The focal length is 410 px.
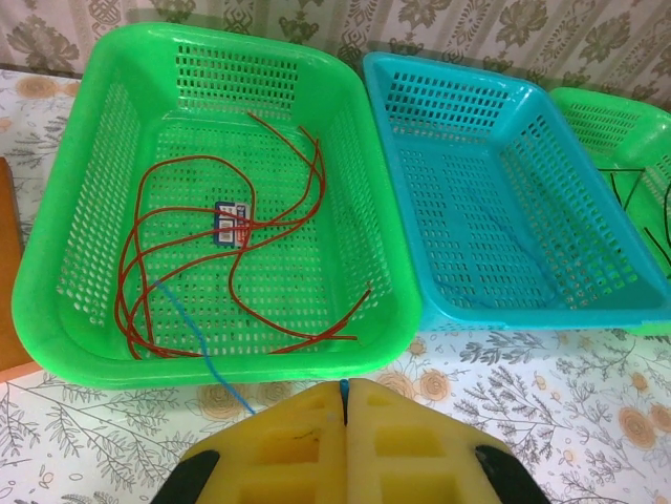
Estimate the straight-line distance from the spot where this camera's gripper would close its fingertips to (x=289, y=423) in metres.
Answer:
0.024

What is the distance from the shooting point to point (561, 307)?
46.0 centimetres

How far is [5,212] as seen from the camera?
0.350 meters

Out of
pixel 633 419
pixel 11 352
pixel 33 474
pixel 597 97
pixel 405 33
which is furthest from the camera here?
pixel 597 97

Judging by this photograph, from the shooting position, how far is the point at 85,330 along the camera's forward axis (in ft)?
0.920

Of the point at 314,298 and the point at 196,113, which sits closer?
the point at 314,298

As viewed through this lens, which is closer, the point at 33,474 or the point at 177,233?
the point at 33,474

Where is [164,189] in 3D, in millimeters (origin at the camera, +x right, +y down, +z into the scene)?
(-179, -65, 417)

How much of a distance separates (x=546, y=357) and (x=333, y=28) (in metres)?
0.451

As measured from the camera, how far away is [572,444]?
38.0 cm

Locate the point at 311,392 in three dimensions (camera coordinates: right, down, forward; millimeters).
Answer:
(-6, 29, 84)

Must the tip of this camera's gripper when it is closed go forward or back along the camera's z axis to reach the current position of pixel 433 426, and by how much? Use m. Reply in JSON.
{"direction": "back", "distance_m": 0.023}

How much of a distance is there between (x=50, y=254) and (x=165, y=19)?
1.095 feet

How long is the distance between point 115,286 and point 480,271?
1.222 feet

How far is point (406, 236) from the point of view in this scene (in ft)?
1.089

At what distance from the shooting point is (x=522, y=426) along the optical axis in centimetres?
37.7

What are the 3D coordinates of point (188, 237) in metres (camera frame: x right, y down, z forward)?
(-0.144, -0.014, 0.388)

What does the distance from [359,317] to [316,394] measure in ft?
0.903

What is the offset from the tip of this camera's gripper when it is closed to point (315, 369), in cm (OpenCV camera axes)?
(-1.7, 3.9, 16.3)

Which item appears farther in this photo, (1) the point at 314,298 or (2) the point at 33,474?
(1) the point at 314,298

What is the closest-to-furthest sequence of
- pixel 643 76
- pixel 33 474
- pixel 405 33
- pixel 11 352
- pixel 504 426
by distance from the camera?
pixel 33 474
pixel 11 352
pixel 504 426
pixel 405 33
pixel 643 76

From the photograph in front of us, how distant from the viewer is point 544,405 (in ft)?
1.297

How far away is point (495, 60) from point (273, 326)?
47.9cm

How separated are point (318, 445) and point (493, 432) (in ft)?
1.168

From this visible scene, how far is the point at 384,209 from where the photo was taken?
354 mm

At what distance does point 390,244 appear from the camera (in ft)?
1.103

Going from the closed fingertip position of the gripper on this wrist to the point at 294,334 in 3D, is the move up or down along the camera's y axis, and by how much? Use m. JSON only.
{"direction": "down", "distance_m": 0.035}
